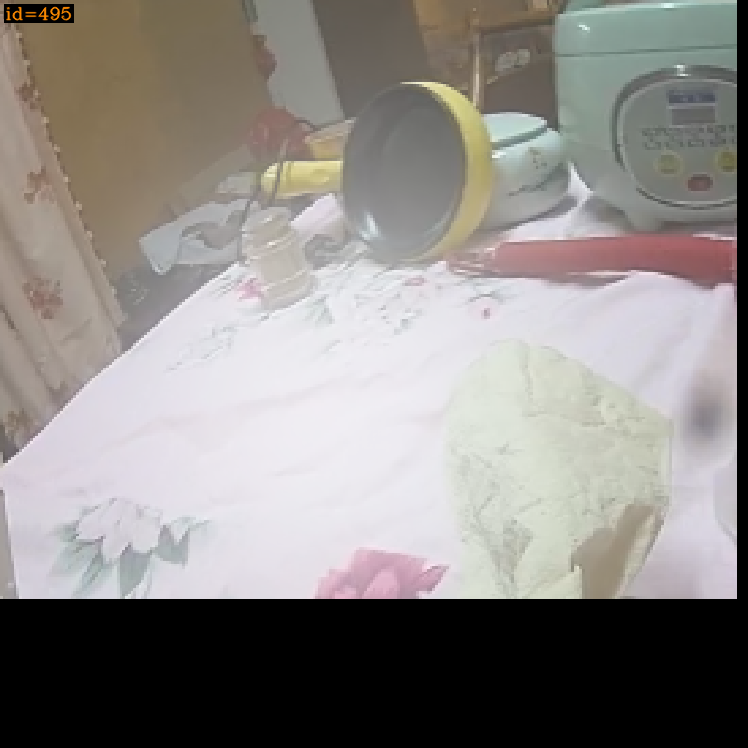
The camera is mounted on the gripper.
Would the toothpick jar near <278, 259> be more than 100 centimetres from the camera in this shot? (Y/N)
N.

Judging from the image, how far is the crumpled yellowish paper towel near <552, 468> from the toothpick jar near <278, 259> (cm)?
Around 44.9 centimetres.

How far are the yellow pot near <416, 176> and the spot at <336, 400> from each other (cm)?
Around 24.1 centimetres.

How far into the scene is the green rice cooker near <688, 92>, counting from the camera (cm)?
Around 37.8 centimetres.

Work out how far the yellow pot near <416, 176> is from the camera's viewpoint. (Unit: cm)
Around 54.0 centimetres.

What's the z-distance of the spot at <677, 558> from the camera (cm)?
Around 18.7 centimetres.

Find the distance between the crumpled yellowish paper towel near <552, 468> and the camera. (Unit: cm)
Around 12.8 centimetres.

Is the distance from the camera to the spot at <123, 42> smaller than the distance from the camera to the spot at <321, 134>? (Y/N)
N.

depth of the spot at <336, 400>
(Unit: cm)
Around 37.0 centimetres.

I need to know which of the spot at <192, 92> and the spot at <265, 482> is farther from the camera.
The spot at <192, 92>.

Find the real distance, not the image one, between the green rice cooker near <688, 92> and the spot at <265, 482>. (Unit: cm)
Around 35.3 centimetres.

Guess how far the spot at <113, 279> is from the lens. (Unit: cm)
Around 201.4 centimetres.

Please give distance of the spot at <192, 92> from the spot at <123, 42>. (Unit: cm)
Around 36.8 centimetres.

